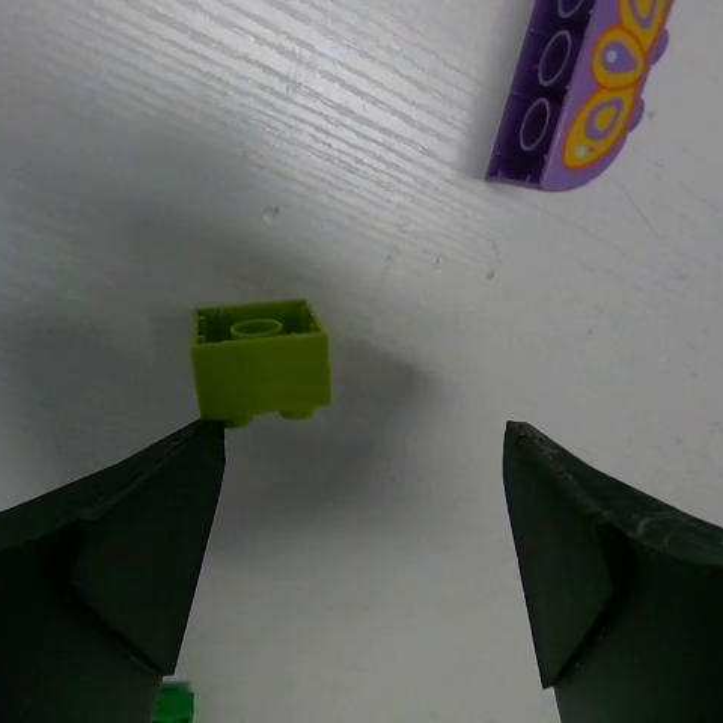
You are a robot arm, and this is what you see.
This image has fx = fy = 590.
If a laser pointer's dot moved from the green lego at (261, 354) to the purple lego at (576, 104) on a screen displaying this picture, would it travel right or left? -> Right.
Scanning this photo from bottom to top, which of the purple lego at (576, 104) or the green lego at (261, 354) do you reach last? -> The purple lego.
Splitting the image with a vertical line between the purple lego at (576, 104) and the green lego at (261, 354), is the purple lego at (576, 104) in the right or left part? -> Right.
